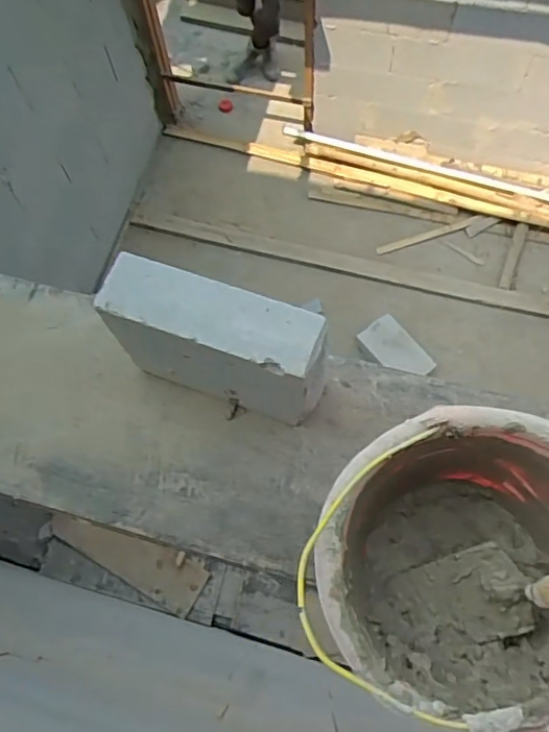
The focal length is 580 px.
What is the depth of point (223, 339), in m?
0.665
